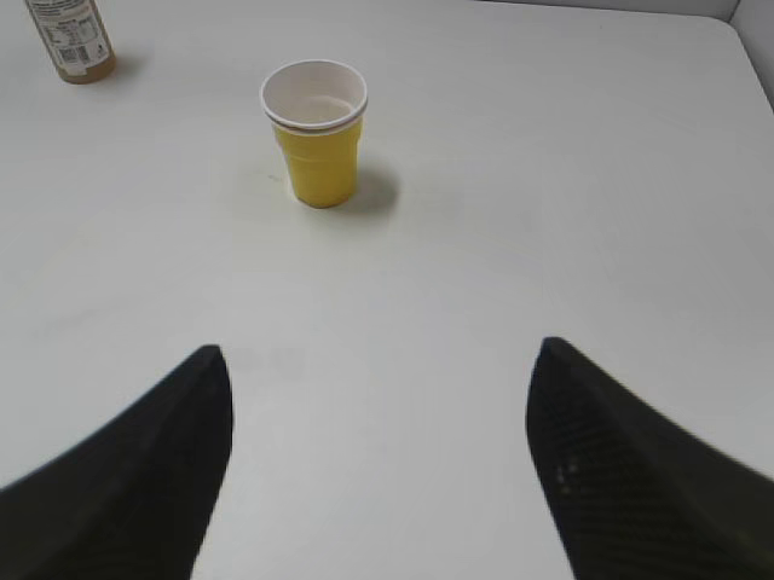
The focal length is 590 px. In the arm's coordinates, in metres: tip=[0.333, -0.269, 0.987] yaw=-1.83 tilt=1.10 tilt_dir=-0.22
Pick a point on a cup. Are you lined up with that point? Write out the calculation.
Cup: pixel (312, 99)
Going straight down, the gripper lands: below the picture
Offset right in the picture ≈ -0.054 m
Offset up in the picture ≈ 0.297 m
Picture right, in the arm's axes = (cos(yaw), sin(yaw)) = (cos(-1.83), sin(-1.83)) = (-0.256, -0.967)
Picture up, in the arm's axes = (-sin(yaw), cos(yaw)) = (0.967, -0.256)
Move = offset right * picture right + offset up * picture up = -0.054 * (-0.256, -0.967) + 0.297 * (0.967, -0.256) = (0.301, -0.024) m
Goal = tip + move = (0.333, -0.269) + (0.301, -0.024) = (0.634, -0.293) m
Length of the move = sqrt(0.301^2 + (-0.024)^2) = 0.302 m
Lined up (within 0.02 m)? 0.302 >= 0.02, so no
